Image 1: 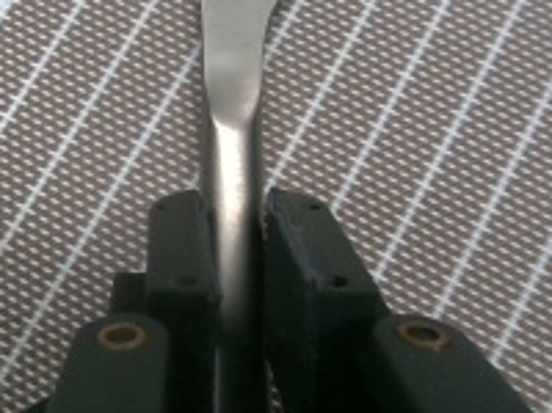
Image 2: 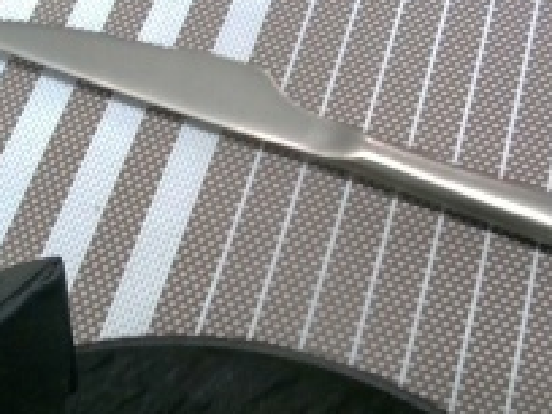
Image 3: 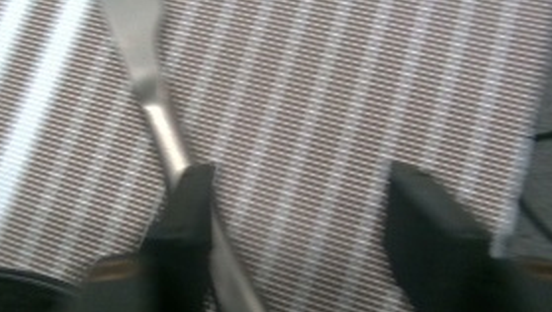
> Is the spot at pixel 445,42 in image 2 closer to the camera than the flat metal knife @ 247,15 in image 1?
No
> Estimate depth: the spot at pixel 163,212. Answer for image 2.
6.2 in
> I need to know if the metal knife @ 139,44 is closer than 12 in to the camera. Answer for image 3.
Yes
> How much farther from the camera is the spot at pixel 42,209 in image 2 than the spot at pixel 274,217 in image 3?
1.0 in
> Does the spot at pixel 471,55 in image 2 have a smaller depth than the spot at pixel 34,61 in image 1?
No
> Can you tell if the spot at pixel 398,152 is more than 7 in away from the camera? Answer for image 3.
No
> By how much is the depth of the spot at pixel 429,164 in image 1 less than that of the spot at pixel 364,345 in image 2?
0.8 in
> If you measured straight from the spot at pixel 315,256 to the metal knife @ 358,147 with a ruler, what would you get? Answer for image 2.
1.2 in
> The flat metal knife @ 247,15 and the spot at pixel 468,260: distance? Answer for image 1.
2.4 in
